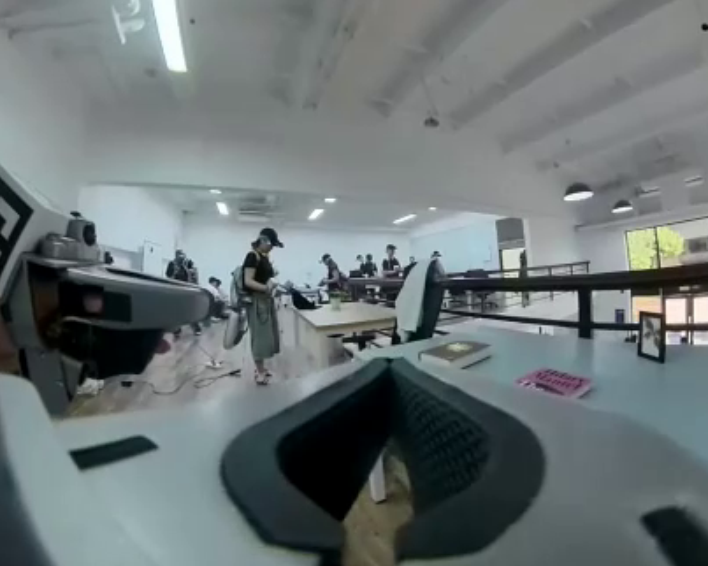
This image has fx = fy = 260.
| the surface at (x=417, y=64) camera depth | 2.54m |
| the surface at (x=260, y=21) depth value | 1.77m |
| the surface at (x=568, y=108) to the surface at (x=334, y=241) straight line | 5.65m |
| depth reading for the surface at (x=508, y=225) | 5.57m |
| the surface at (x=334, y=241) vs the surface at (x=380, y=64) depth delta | 3.77m |
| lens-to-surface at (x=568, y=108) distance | 2.89m |
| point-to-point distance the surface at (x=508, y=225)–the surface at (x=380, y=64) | 4.81m |
